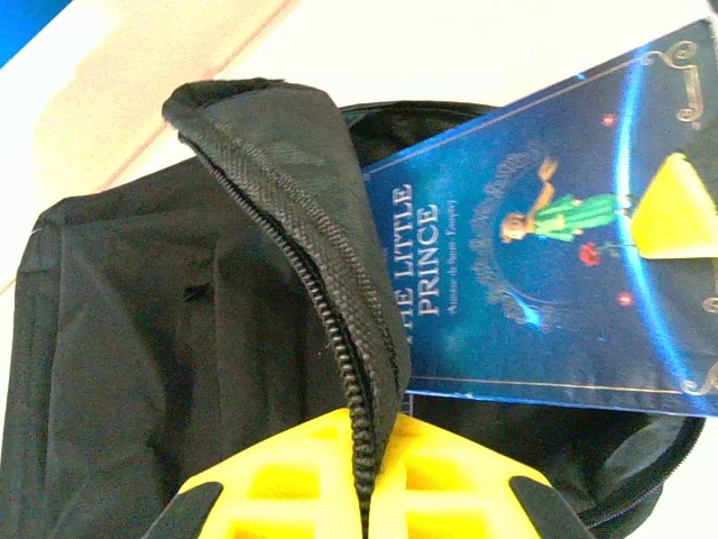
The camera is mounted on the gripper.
Who's farther from the camera here, the spot at (663, 272) or the spot at (528, 34)? Reply in plain English. Comparing how far the spot at (663, 272) and the spot at (528, 34) are from the camera, the farther is the spot at (528, 34).
As seen in the photo, which lies farther from the camera: the blue book at (527, 281) or the spot at (412, 92)? Reply in plain English. Between the spot at (412, 92) and the blue book at (527, 281), the one that lies farther from the camera is the spot at (412, 92).
What's the z-distance of the spot at (205, 459) from the camera (cm)? Reply in plain English. Measured from the camera, the spot at (205, 459) is 28.8 cm away.
